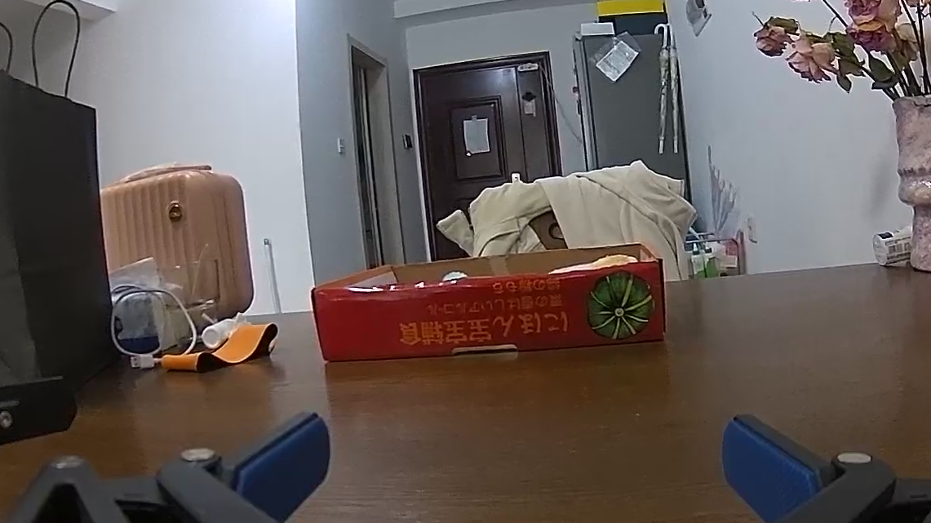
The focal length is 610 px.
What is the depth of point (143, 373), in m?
0.56
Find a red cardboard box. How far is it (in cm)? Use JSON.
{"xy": [510, 300], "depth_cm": 53.0}
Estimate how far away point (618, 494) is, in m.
0.26
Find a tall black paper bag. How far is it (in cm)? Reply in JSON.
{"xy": [16, 237], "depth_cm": 40.9}
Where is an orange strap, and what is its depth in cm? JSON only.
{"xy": [251, 341], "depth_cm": 61.3}
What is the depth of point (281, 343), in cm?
67.4
